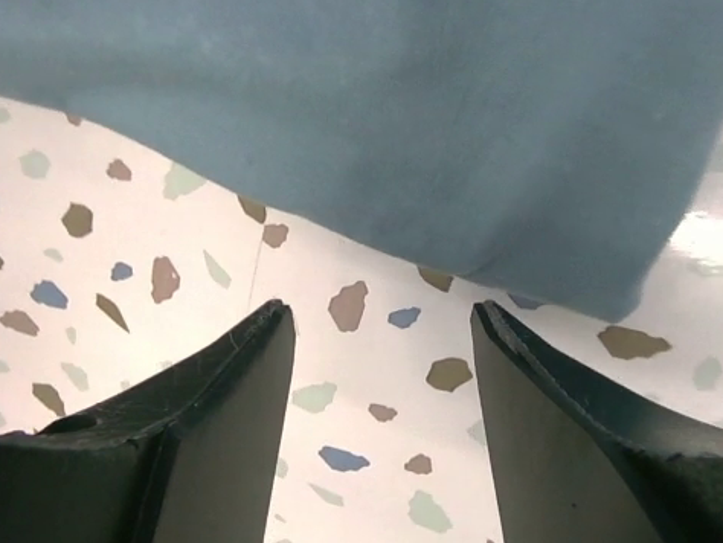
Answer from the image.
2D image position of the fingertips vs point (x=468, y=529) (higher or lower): Higher.
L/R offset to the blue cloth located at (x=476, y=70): Right: 24 mm.
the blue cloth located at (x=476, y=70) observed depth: 150 mm.
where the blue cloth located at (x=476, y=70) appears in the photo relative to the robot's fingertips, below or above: Above.
